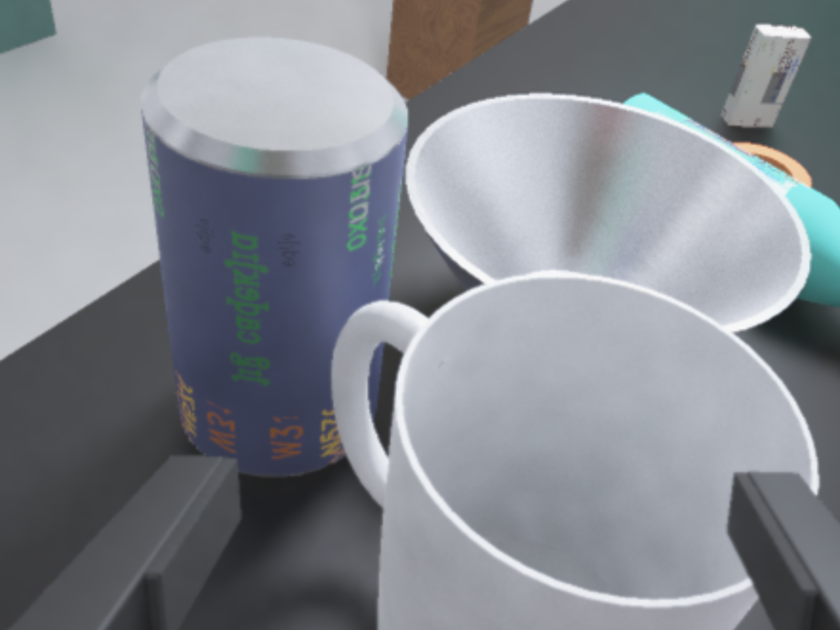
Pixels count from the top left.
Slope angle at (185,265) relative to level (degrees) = 90
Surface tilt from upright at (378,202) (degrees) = 0
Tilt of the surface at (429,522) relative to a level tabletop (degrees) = 90
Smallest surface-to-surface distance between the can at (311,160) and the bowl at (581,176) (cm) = 1.6
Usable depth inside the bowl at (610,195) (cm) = 6.1
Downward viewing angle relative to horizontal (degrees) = 42
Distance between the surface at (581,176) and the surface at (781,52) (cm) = 19.6
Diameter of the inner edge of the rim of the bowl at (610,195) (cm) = 14.4
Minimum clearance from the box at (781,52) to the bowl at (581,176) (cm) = 15.5
